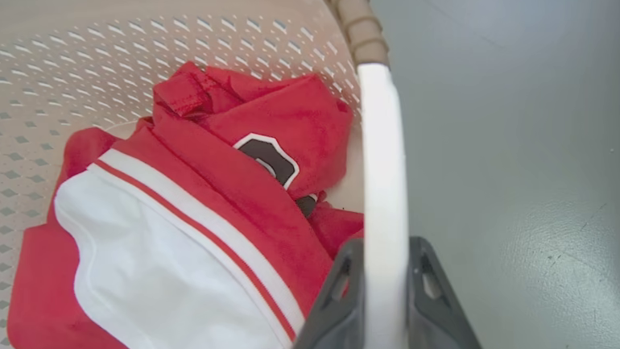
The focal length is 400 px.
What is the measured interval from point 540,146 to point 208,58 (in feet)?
0.665

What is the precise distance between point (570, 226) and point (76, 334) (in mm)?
297

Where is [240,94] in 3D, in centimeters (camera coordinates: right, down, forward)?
(-3.6, -4.2, 22.4)

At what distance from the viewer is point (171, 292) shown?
18.2cm

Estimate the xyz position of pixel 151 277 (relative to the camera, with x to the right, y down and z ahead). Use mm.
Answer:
(-71, 47, 185)

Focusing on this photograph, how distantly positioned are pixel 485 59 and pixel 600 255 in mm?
146

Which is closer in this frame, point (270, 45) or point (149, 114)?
point (270, 45)

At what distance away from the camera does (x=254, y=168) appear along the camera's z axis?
0.197m

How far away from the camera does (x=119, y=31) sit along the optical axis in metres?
0.207

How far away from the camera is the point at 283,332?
16.8cm

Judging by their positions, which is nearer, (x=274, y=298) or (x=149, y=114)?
(x=274, y=298)

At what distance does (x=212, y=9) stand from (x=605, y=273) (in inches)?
10.18

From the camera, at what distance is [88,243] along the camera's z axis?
8.15 inches

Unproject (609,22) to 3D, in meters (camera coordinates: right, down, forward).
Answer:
(0.192, -0.100, 0.238)

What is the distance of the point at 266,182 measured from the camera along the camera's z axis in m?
0.193

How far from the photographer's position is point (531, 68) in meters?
0.245

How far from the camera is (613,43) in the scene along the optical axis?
23.4cm

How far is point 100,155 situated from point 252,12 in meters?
0.120

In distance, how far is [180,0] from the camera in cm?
18.2

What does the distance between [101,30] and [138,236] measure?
0.099 m
